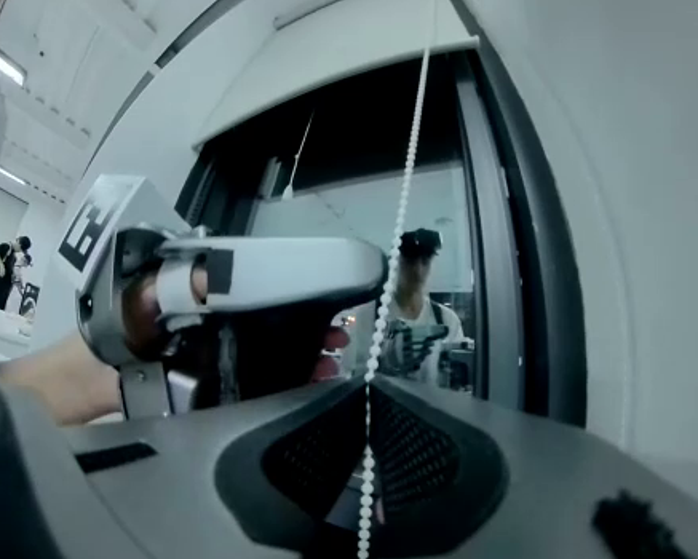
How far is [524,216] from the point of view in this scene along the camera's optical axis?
0.664ft

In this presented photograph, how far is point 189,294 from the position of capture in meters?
0.097

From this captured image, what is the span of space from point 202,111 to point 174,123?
111 millimetres

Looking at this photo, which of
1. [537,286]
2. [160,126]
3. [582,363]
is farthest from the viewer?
[160,126]

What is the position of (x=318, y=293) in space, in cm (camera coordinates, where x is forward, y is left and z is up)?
(10.2, 1.3, -0.6)

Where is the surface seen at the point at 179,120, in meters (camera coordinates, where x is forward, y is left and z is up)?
(0.529, 0.492, 0.433)

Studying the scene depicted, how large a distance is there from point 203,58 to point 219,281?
3.070 feet

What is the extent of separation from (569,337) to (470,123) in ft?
0.998

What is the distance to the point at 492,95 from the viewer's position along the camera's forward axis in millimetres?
245

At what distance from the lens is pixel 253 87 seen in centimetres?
55.1

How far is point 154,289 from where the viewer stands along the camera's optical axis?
0.334 ft

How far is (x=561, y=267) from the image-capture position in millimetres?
165

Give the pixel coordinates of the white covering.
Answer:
(337, 53)

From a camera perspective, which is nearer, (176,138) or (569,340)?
(569,340)

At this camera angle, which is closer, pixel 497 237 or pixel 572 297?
pixel 572 297

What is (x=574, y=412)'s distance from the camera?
0.134 metres

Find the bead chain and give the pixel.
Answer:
(409, 166)

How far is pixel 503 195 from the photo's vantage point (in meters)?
0.238

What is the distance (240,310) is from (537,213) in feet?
0.821
